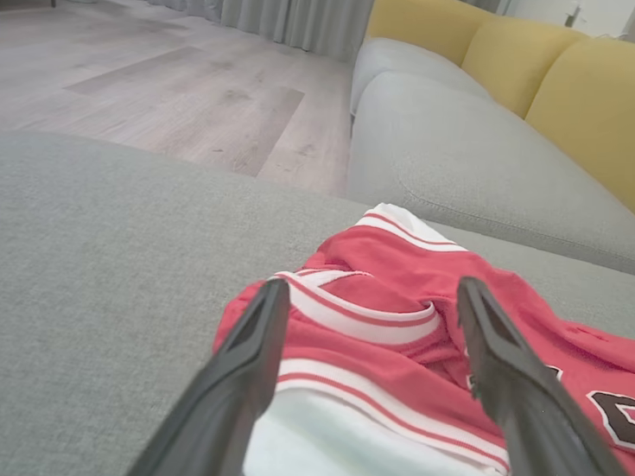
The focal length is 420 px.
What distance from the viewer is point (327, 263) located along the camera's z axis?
29.0cm

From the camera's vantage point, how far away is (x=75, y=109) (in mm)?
1415

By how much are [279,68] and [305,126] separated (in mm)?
1022

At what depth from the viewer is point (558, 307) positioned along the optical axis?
0.33 m

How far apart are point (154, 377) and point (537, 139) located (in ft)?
3.78

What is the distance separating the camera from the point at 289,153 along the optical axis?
5.087 ft

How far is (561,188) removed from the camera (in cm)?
71.4

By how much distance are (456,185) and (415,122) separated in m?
0.30

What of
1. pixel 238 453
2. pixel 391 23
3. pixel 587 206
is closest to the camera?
pixel 238 453

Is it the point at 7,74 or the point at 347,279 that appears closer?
the point at 347,279

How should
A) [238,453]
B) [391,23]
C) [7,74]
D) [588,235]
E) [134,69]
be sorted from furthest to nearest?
[391,23] > [134,69] > [7,74] > [588,235] > [238,453]

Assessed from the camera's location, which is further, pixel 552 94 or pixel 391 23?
pixel 391 23

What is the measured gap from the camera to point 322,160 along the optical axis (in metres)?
1.57

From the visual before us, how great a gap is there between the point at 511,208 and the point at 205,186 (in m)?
0.46

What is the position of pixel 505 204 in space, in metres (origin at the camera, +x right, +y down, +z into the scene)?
(0.293, -0.053, 0.630)

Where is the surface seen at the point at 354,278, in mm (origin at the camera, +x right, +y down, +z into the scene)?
(22, 24, 249)

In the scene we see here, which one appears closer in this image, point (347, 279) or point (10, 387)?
point (10, 387)

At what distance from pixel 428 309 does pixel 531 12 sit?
2970 mm

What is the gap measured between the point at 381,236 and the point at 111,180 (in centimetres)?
23.4

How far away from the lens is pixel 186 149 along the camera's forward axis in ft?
4.50

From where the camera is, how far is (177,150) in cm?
134.3

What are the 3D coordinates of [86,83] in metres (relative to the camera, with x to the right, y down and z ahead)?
(-0.828, -0.558, 1.638)

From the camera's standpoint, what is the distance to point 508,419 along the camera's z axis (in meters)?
0.07
